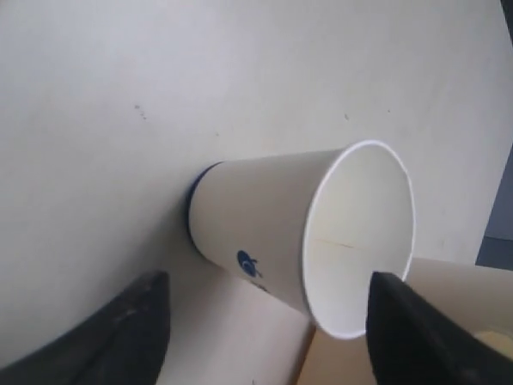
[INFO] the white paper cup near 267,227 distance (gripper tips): 42 mm.
